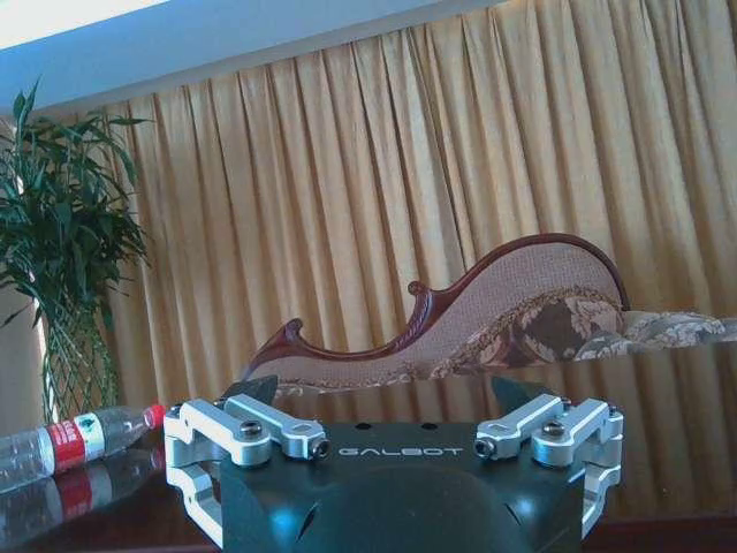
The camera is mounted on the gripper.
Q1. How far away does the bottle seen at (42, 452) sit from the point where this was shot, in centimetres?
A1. Around 53.5 cm.

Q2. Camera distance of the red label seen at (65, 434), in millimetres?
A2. It's 556 mm away.

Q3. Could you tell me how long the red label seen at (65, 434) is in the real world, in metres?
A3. Maybe 0.057 m.

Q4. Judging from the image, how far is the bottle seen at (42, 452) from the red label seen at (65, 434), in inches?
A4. approx 1.1 in

